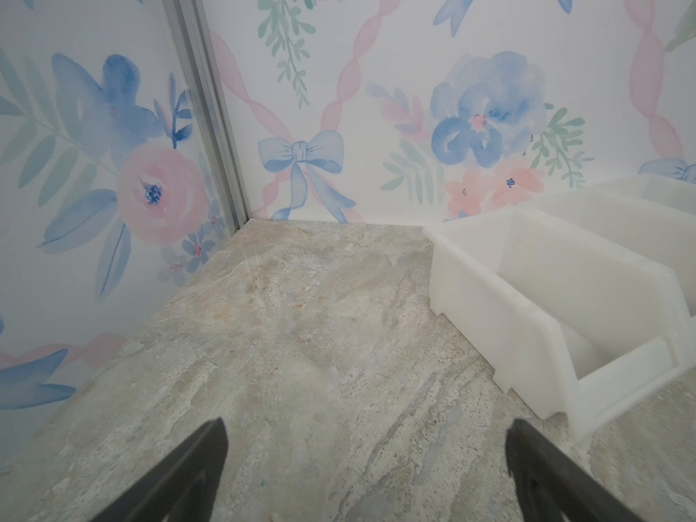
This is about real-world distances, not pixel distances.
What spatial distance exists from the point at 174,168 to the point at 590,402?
50.2 cm

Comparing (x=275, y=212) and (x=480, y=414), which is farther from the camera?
(x=275, y=212)

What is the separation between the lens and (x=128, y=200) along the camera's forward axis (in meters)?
0.354

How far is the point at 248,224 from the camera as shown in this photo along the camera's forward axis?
1.632 feet

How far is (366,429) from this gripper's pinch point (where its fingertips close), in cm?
13.2

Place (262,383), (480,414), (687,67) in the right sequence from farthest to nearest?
1. (687,67)
2. (262,383)
3. (480,414)

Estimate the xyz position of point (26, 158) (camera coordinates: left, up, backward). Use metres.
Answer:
(0.269, 0.081, -0.265)

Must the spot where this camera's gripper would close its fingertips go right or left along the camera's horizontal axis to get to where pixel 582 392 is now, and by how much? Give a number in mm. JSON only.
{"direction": "right", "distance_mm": 140}

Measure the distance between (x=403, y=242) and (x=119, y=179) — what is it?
1.136 ft

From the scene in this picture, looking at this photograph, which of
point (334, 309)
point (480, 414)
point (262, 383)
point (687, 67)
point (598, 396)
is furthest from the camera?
point (687, 67)

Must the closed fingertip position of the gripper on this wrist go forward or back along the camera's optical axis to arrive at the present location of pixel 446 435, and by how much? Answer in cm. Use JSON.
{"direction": "forward", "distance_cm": 10.7}

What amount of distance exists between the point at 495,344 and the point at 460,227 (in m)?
0.114

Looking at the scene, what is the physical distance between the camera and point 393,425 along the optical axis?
21.0cm

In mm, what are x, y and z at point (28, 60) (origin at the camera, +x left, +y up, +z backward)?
(266, 157, -264)

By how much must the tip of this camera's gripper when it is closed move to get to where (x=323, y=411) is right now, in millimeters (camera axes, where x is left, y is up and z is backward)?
(24, -56, -130)

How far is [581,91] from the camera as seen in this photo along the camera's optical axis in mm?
372

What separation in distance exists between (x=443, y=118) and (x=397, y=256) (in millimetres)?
204

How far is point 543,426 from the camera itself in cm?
20.1

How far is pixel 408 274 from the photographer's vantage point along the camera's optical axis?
35.6cm

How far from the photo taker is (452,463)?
0.187 metres

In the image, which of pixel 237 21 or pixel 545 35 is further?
pixel 237 21

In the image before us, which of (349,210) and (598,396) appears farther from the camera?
(349,210)

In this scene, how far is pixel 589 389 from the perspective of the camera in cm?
17.3

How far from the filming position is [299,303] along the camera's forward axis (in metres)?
0.328

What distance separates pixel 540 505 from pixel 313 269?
32.2 cm

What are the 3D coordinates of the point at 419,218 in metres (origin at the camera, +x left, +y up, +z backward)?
(-0.123, 0.067, -0.491)

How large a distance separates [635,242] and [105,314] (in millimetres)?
584
